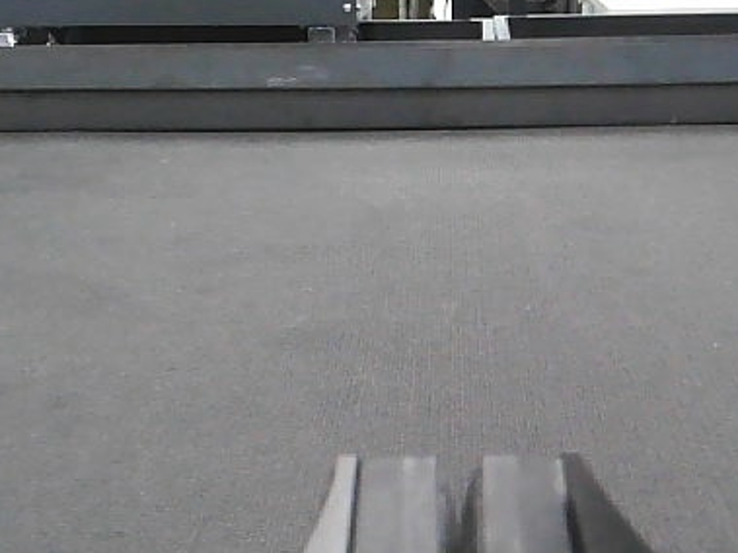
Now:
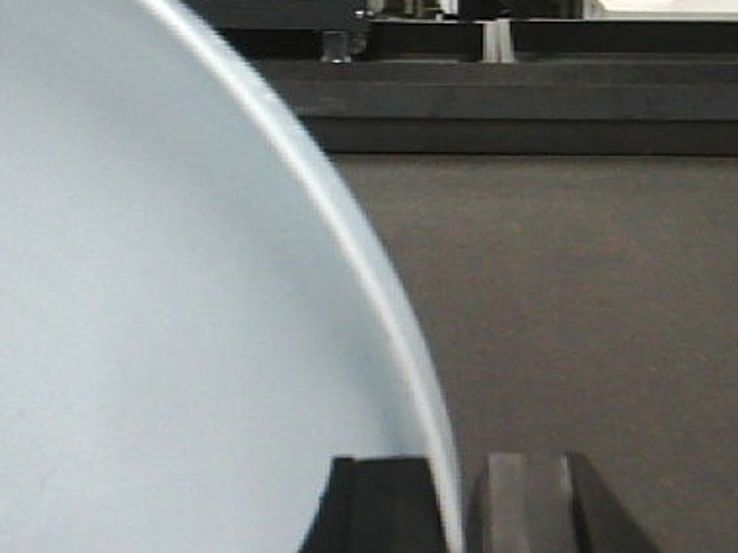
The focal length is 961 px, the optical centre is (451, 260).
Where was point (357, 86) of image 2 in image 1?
[341, 53]
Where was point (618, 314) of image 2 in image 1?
[662, 284]
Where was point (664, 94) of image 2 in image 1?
[691, 54]
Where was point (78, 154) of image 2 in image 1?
out of view
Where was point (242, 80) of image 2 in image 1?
moved
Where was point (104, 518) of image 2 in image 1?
out of view
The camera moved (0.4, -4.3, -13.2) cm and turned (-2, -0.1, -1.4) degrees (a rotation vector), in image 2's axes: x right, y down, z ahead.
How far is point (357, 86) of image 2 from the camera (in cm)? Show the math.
Same point in image 1: (341, 53)
Lens distortion: small
Without the rotation = (341, 53) rotated by (2, 0.1, 1.4) degrees = (347, 15)
Shift in y = 15 - 86 = -71 px
Pixels from centre = 15 - 260 = -245 px
Depth = (focal length × move down - pixels from centre × move ahead) / shift = (961 × (-4.3) - (-245) × (-13.2)) / (-71) = (-4132.3 - 3234) / (-71) = -7366.3 / (-71) = 103.8 cm
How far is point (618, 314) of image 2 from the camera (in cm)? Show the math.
Same point in image 1: (662, 284)
Lens distortion: small
Without the rotation = (662, 284) rotated by (2, 0.1, 1.4) degrees = (663, 256)
Shift in y = 256 - 314 = -58 px
Pixels from centre = 256 - 260 = -4 px
Depth = (focal length × move down - pixels from centre × move ahead) / shift = (961 × (-4.3) - (-4) × (-13.2)) / (-58) = (-4132.3 - 52.8) / (-58) = -4185.1 / (-58) = 72.2 cm
